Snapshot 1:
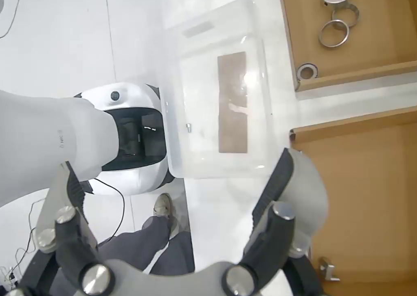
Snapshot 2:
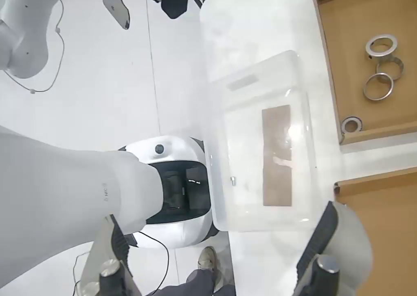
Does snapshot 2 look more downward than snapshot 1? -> No.
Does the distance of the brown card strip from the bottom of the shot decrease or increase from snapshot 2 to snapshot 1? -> Increase.
